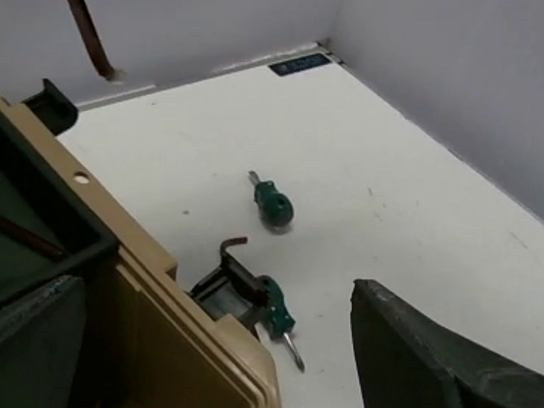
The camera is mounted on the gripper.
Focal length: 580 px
the toolbox seen at column 189, row 379 distance from lens: 376 mm
the toolbox seen at column 189, row 379 left or right of hand: Left
